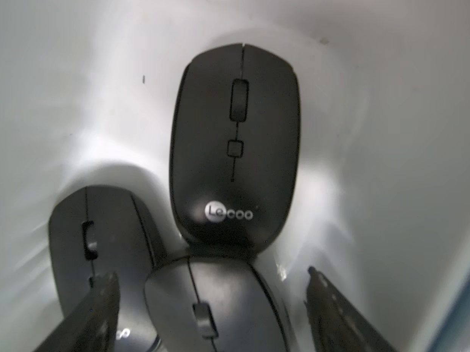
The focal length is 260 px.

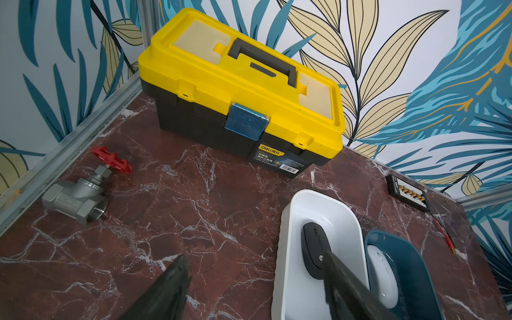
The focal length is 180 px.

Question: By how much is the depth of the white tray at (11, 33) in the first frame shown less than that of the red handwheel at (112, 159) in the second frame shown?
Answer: 7.3 inches

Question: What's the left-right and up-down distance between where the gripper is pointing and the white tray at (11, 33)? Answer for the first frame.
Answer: left 2.8 inches, then up 3.1 inches

